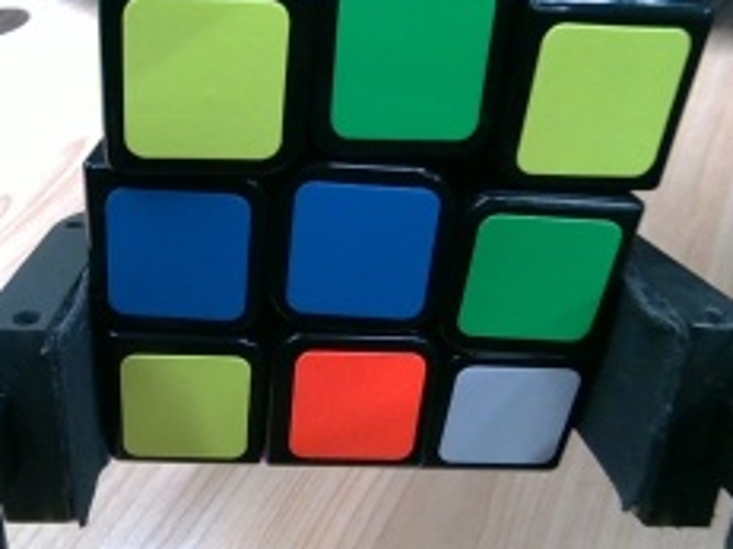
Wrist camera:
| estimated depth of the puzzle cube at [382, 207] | 3.1 inches |
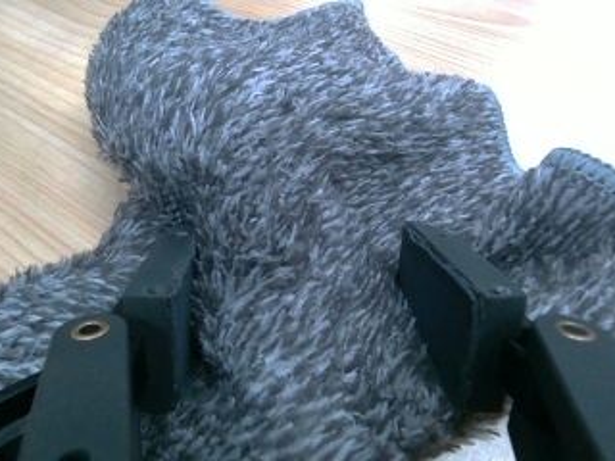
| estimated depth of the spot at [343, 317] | 3.5 inches |
